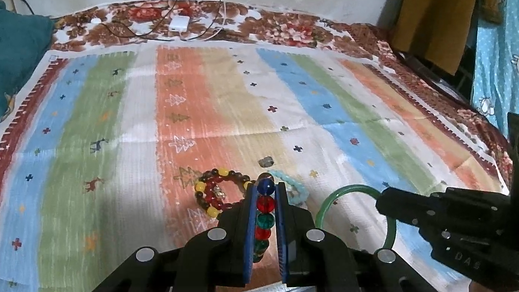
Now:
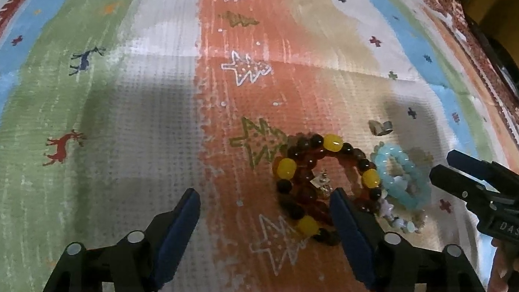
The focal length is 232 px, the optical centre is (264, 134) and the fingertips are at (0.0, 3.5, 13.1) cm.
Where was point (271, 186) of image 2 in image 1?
[193, 195]
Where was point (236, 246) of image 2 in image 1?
[176, 220]
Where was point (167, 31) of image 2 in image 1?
[140, 129]
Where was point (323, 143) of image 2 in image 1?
[218, 172]
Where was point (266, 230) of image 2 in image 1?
[190, 214]
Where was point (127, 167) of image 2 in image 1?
[126, 192]
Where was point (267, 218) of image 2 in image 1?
[191, 209]
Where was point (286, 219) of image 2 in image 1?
[201, 209]
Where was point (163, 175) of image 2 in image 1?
[143, 194]
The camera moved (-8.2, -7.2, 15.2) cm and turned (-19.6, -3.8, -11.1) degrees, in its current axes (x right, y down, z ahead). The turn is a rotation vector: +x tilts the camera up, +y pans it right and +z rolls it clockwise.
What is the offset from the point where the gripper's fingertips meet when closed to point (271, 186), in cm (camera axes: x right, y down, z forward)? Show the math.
In image 1: (193, 195)
Lens distortion: small
Corrected for the turn = (193, 195) rotated by (19.6, 3.8, 11.1) degrees = (208, 102)
Disparity in y = 102 - 186 = -84 px
Pixels from centre = 102 - 134 = -32 px
Depth = (focal length · move down - pixels from centre · move ahead) / disparity = (232 · (-7.2) - (-32) · 15.2) / (-84) = (-1670.4 - (-486.4)) / (-84) = -1184 / (-84) = 14.1 cm
Right of the camera = (x - centre x) · depth / focal length = (271 - 264) · 14.1 / 232 = 0.4 cm
Down from the camera = (y - centre y) · depth / focal length = (186 - 134) · 14.1 / 232 = 3.2 cm
Offset = (right, down, depth) - fingertips = (0.4, 3.2, 14.1) - (0.0, 3.5, 13.1) = (0.4, -0.3, 1.0) cm
Would closing now pinch that exact spot? maybe
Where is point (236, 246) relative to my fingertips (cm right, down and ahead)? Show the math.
In image 1: (176, 220)
Lens distortion: significant, but it mostly cancels in the depth
Corrected for the turn = (176, 220) rotated by (19.6, 3.8, 11.1) degrees = (191, 121)
Disparity in y = 121 - 246 = -125 px
Pixels from centre = 121 - 134 = -13 px
Depth = (focal length · move down - pixels from centre · move ahead) / disparity = (232 · (-7.2) - (-13) · 15.2) / (-125) = (-1670.4 - (-197.6)) / (-125) = -1472.8 / (-125) = 11.8 cm
Right of the camera ≈ -1.6 cm
Down from the camera ≈ 6.2 cm
Offset = (right, down, depth) - fingertips = (-1.6, 6.2, 11.8) - (0.0, 3.5, 13.1) = (-1.6, 2.7, -1.3) cm
Would closing now pinch that exact spot? no
